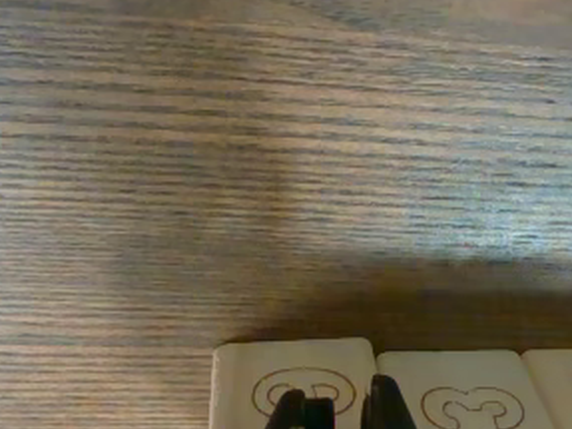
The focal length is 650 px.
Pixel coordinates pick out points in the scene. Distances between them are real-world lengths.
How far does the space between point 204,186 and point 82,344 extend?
1.63 inches

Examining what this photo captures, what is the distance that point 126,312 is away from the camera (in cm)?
11.9

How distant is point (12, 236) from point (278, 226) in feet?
0.14

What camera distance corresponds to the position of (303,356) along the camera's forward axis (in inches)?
4.77

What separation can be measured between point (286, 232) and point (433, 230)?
0.03 meters

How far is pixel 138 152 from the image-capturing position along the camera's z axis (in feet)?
0.33

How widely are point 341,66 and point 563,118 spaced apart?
0.122ft

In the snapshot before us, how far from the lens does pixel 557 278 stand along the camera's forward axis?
120 mm

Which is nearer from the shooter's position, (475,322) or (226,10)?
(226,10)

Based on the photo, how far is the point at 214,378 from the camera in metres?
0.12

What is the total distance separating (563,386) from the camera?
0.398 feet

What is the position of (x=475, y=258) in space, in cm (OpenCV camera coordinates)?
(3.4, 0.8, 11.6)

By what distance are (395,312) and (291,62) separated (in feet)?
0.17

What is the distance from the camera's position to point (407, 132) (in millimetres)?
102

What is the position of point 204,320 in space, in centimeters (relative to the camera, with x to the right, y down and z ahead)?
(-1.5, 1.9, 12.1)

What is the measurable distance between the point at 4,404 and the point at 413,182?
0.09 meters

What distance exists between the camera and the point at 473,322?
12.4 centimetres

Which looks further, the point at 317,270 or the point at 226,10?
the point at 317,270

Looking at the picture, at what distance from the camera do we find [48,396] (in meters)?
0.13

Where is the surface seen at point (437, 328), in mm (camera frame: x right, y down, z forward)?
(30, 22, 125)
